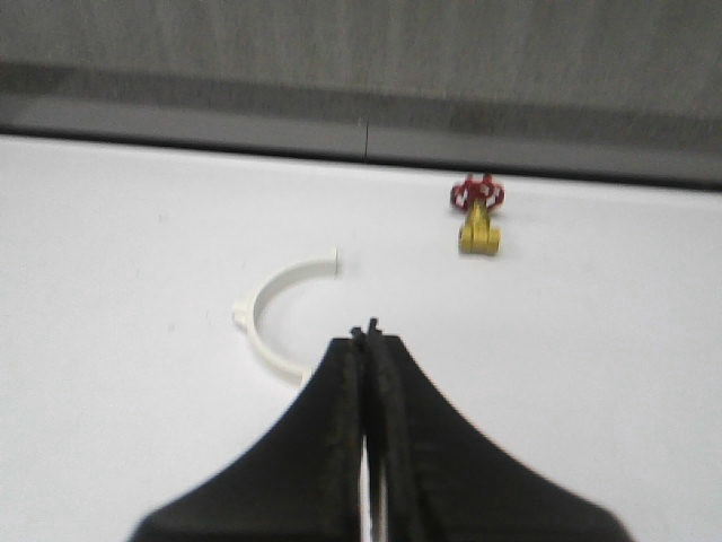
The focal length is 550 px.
Point 174,162 appears at a camera distance of 24 inches.
From the lens, point 121,387 is about 16 inches away.
Between point 591,446 and point 397,162, the object deeper in the scene is point 397,162.
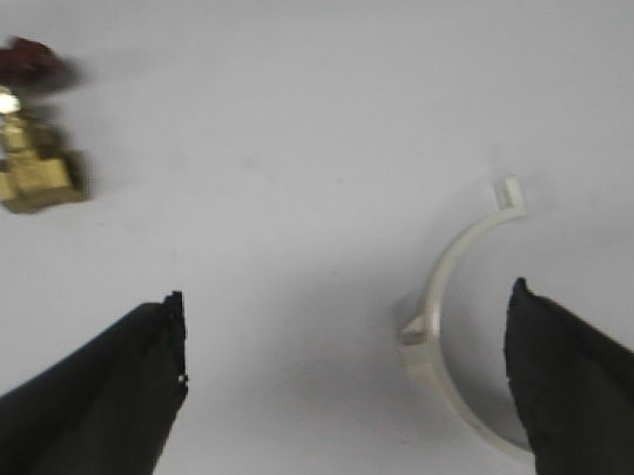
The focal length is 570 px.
Point 580,182 appears at a camera distance of 12 inches.
From the lens, point 500,382 is about 11 inches away.
